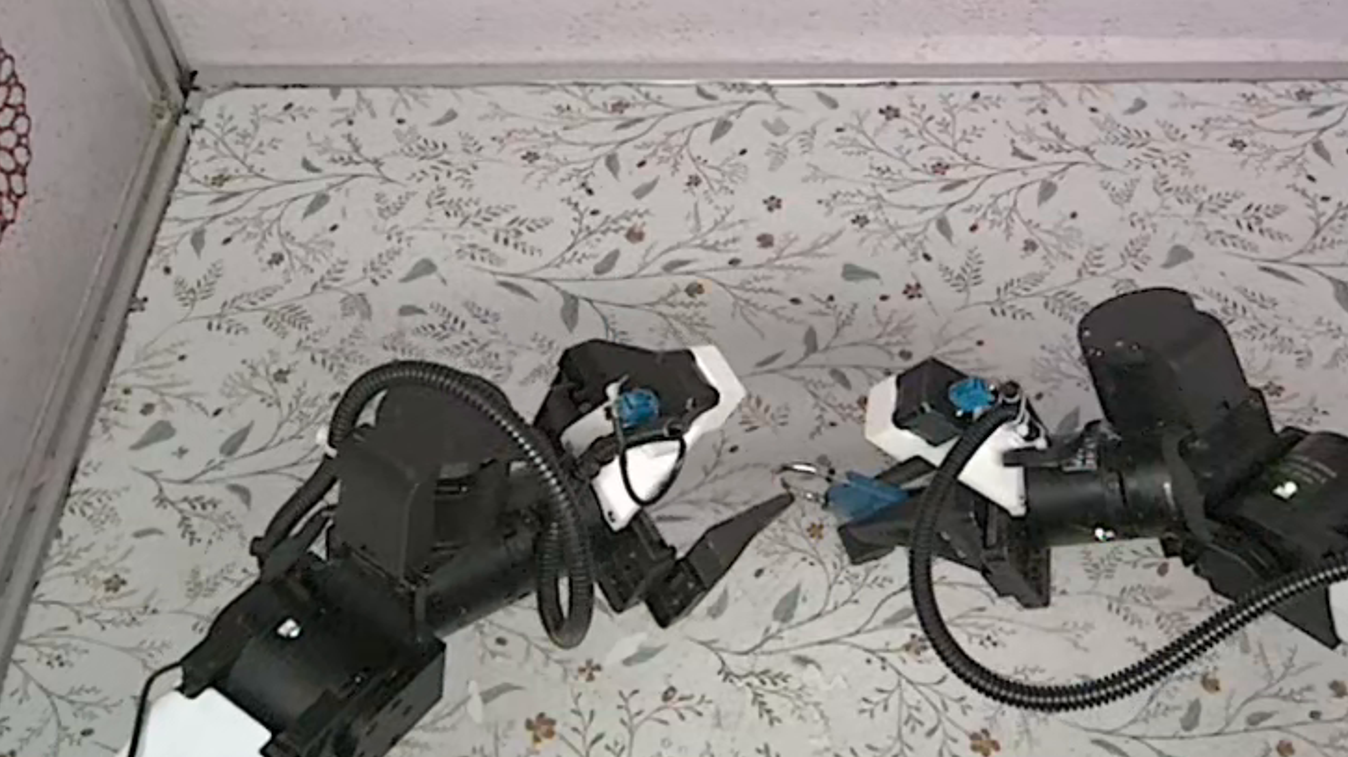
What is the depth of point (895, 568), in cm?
94.3
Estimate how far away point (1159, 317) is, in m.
0.640
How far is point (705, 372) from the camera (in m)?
0.620
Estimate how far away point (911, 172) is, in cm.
117.2
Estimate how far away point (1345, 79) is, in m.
1.248
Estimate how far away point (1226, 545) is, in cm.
60.6
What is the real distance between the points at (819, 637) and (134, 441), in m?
0.515
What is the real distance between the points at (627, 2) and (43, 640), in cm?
66.9
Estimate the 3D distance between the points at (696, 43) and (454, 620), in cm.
74.2
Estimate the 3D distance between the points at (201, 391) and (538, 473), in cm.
61.8
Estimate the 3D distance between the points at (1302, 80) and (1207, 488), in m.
0.717
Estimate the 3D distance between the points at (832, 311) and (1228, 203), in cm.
35.2
